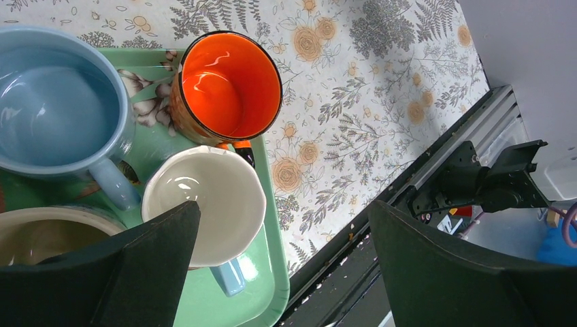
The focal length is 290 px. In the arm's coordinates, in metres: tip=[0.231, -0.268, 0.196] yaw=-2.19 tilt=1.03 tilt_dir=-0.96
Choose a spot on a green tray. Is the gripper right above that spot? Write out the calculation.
Green tray: at (253, 308)
Where the gripper would land: (230, 197)
Error right in the image ≈ 0.061 m
Error up in the image ≈ -0.129 m
Image right, in the arm's axes = (cos(yaw), sin(yaw)) = (cos(-2.19), sin(-2.19)) = (-0.580, -0.814)
Image up, in the arm's axes = (-sin(yaw), cos(yaw)) = (0.814, -0.580)
Move = error right × image right + error up × image up = 0.061 × (-0.580, -0.814) + (-0.129) × (0.814, -0.580) = (-0.140, 0.025) m
New position = tip + move = (0.231, -0.268) + (-0.140, 0.025) = (0.091, -0.243) m
Length of the move = √((-0.140)² + 0.025²) = 0.142 m
Lined up (within 0.02 m)? 0.142 ≥ 0.02, so no
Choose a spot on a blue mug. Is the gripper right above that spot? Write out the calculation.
Blue mug: at (67, 118)
Where the gripper would land: (230, 197)
Error right in the image ≈ -0.117 m
Error up in the image ≈ 0.065 m
Image right, in the arm's axes = (cos(yaw), sin(yaw)) = (cos(-2.19), sin(-2.19)) = (-0.580, -0.814)
Image up, in the arm's axes = (-sin(yaw), cos(yaw)) = (0.814, -0.580)
Move = error right × image right + error up × image up = -0.117 × (-0.580, -0.814) + 0.065 × (0.814, -0.580) = (0.121, 0.058) m
New position = tip + move = (0.231, -0.268) + (0.121, 0.058) = (0.352, -0.210) m
Length of the move = √(0.121² + 0.058²) = 0.134 m
Lined up (within 0.02 m)? 0.134 ≥ 0.02, so no
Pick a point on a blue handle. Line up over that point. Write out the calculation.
Blue handle: at (121, 192)
Where the gripper would land: (230, 197)
Error right in the image ≈ -0.074 m
Error up in the image ≈ 0.004 m
Image right, in the arm's axes = (cos(yaw), sin(yaw)) = (cos(-2.19), sin(-2.19)) = (-0.580, -0.814)
Image up, in the arm's axes = (-sin(yaw), cos(yaw)) = (0.814, -0.580)
Move = error right × image right + error up × image up = -0.074 × (-0.580, -0.814) + 0.004 × (0.814, -0.580) = (0.046, 0.058) m
New position = tip + move = (0.231, -0.268) + (0.046, 0.058) = (0.277, -0.210) m
Length of the move = √(0.046² + 0.058²) = 0.074 m
Lined up before the move (within 0.02 m)? 0.074 ≥ 0.02, so no
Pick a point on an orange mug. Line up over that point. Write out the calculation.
Orange mug: at (227, 85)
Where the gripper would land: (230, 197)
Error right in the image ≈ 0.021 m
Error up in the image ≈ 0.117 m
Image right, in the arm's axes = (cos(yaw), sin(yaw)) = (cos(-2.19), sin(-2.19)) = (-0.580, -0.814)
Image up, in the arm's axes = (-sin(yaw), cos(yaw)) = (0.814, -0.580)
Move = error right × image right + error up × image up = 0.021 × (-0.580, -0.814) + 0.117 × (0.814, -0.580) = (0.083, -0.085) m
New position = tip + move = (0.231, -0.268) + (0.083, -0.085) = (0.314, -0.353) m
Length of the move = √(0.083² + (-0.085)²) = 0.119 m
Lined up before the move (within 0.02 m)? 0.119 ≥ 0.02, so no
